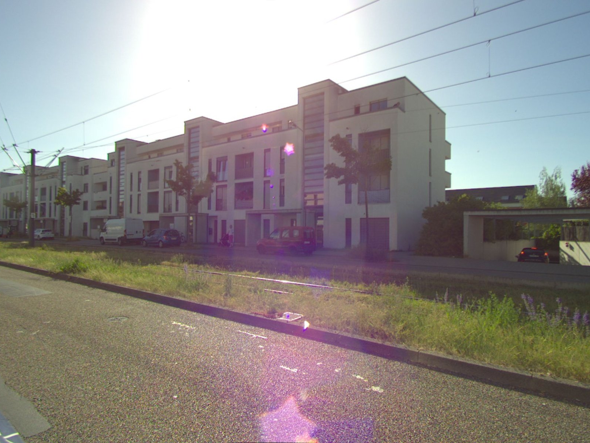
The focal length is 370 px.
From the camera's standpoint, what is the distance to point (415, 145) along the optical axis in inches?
1141

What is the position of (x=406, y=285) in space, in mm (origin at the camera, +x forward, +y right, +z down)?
(10131, 2989, 1670)

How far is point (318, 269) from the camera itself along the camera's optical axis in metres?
14.5

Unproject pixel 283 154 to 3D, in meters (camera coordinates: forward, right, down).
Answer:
(32.21, -1.07, -5.68)

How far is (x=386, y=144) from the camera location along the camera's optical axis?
92.0ft

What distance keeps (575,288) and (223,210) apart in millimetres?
30142

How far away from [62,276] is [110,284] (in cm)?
271

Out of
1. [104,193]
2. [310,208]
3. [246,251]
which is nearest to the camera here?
[246,251]

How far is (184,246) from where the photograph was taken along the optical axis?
3334 cm

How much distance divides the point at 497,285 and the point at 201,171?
32618 millimetres

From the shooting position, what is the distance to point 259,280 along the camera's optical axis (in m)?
10.7

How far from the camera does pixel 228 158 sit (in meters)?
36.1

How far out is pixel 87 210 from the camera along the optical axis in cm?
5712

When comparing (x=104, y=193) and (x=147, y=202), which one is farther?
(x=104, y=193)

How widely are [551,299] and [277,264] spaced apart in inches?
386

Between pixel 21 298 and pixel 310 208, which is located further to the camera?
pixel 310 208

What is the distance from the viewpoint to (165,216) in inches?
1450

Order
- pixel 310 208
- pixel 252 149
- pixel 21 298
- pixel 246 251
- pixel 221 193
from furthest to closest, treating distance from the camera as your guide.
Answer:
pixel 221 193 > pixel 252 149 > pixel 310 208 > pixel 246 251 > pixel 21 298

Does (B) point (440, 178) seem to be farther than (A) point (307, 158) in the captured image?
Yes

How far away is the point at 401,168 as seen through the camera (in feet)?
87.2

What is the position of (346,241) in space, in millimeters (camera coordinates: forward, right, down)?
(28270, 3855, 1470)

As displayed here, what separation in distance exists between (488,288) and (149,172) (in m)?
42.7

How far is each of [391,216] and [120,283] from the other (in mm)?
20925
